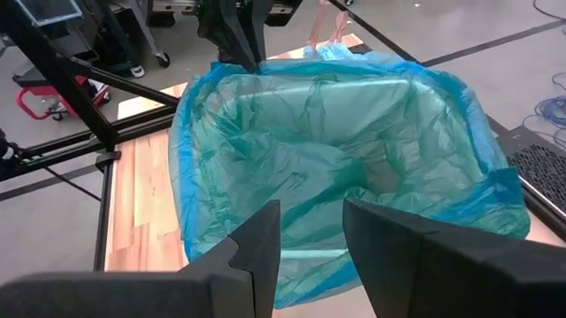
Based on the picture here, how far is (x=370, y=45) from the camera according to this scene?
2.33 meters

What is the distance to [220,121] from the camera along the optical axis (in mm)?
280

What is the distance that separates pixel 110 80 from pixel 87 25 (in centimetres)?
229.1

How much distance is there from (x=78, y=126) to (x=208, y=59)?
3.686ft

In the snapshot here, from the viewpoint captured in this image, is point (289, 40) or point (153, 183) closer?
point (153, 183)

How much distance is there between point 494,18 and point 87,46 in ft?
10.98

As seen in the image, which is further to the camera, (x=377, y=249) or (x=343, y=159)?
(x=343, y=159)

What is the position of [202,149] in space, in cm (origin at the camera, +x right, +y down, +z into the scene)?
(-7.4, -1.0, 25.6)

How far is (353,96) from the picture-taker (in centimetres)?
29.5

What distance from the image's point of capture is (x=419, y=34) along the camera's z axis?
2.34 meters

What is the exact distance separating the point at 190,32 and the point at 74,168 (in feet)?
5.80

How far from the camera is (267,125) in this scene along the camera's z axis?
300 mm

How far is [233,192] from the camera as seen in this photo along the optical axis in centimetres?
23.7

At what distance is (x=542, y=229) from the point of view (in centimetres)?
45.4

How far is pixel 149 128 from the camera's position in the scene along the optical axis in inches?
28.89

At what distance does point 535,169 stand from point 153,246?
3.076ft

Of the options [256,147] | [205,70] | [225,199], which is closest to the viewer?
[225,199]

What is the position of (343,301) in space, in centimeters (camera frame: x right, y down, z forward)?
(8.8, 21.1, 42.5)

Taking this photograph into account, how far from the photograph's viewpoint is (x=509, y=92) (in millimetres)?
1772

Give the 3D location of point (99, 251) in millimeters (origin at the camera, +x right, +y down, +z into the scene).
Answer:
(-348, 171, 533)

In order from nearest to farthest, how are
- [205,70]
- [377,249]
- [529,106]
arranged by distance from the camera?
1. [377,249]
2. [529,106]
3. [205,70]

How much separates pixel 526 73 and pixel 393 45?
0.91 metres

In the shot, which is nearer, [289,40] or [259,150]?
[259,150]
